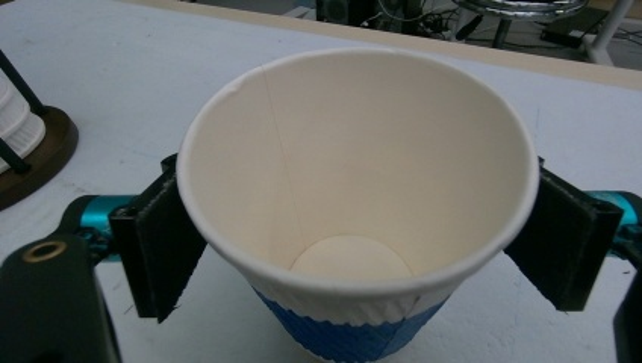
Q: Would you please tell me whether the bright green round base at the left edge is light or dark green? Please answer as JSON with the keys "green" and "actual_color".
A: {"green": false, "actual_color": "dark brown"}
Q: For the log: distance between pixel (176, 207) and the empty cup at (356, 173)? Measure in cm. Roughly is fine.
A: About 6 cm.
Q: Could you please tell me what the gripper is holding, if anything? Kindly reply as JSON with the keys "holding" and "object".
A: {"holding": true, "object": "white paper cup with a blue band"}
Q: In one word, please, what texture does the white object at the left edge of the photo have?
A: Ribbed
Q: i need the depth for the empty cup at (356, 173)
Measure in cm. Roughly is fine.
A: About 11 cm.
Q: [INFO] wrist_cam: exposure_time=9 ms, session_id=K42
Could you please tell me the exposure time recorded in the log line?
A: The recorded exposure time is 9 ms.
